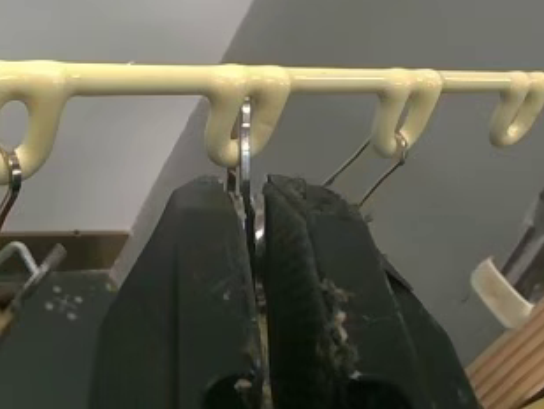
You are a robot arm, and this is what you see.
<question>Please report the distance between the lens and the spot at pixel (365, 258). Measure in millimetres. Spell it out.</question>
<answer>seventy-seven millimetres</answer>
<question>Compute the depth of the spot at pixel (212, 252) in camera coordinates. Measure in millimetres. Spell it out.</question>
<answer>seventy-six millimetres</answer>
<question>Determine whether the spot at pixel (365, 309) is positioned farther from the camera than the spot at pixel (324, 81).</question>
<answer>no</answer>
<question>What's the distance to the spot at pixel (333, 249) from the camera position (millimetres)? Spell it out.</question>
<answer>seventy-seven millimetres</answer>
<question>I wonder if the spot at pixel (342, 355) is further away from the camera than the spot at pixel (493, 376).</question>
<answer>no</answer>
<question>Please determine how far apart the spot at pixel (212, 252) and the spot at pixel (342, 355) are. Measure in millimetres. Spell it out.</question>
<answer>eighteen millimetres</answer>
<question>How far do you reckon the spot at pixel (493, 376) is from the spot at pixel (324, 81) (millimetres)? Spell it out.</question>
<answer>four hundred ninety-nine millimetres</answer>
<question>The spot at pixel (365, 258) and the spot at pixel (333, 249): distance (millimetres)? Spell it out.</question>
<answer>four millimetres</answer>
